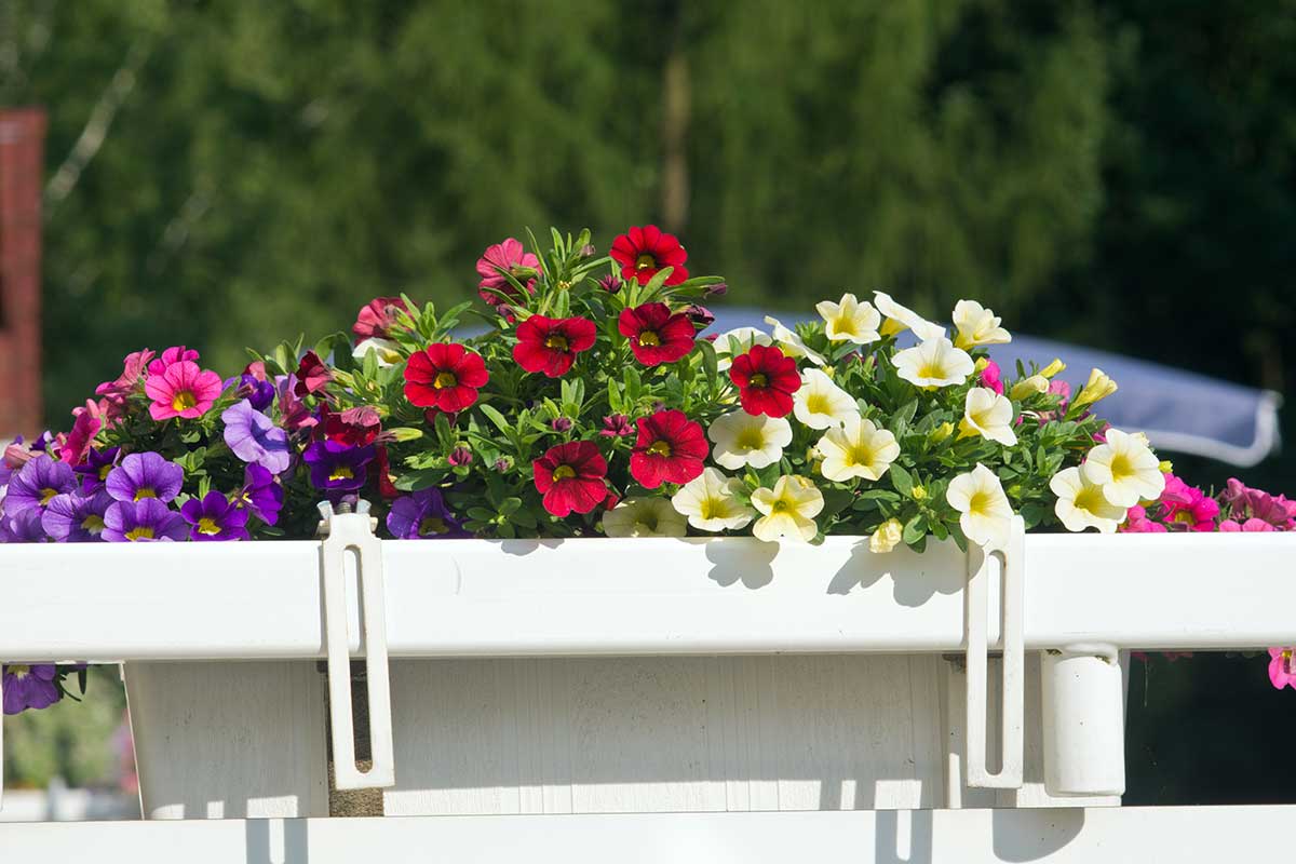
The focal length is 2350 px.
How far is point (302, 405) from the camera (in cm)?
103.3
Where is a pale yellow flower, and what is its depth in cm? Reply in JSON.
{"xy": [713, 502], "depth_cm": 95.9}
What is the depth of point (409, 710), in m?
0.97
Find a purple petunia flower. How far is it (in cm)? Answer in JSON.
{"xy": [422, 517], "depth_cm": 99.8}
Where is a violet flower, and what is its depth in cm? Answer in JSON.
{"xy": [143, 522], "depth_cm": 99.8}
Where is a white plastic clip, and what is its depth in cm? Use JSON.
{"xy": [339, 649], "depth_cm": 92.2}
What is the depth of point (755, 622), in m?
0.93
